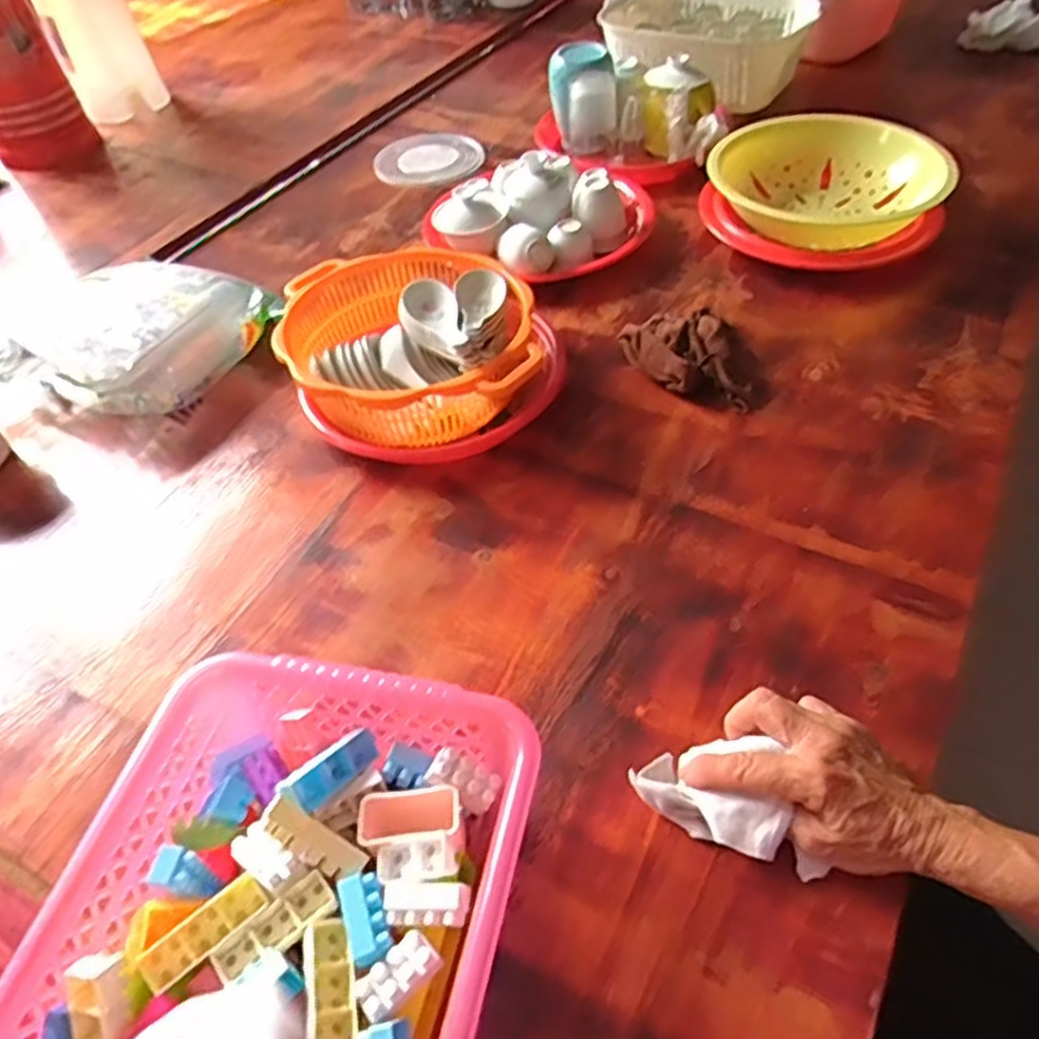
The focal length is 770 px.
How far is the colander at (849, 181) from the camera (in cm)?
84.6
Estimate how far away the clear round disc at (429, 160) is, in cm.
101.5
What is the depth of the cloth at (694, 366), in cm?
70.8
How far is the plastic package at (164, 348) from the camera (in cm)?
74.9
